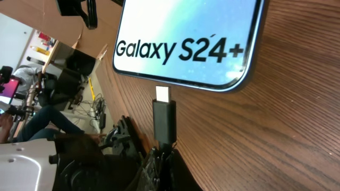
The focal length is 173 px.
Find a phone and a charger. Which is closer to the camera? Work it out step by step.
Phone: pixel (186, 37), depth: about 6.7 cm
Charger: pixel (164, 119), depth: about 8.8 cm
Depths: 6.7 < 8.8
Answer: phone
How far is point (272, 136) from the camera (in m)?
0.206
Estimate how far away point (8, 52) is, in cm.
286.8
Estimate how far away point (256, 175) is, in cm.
20.5
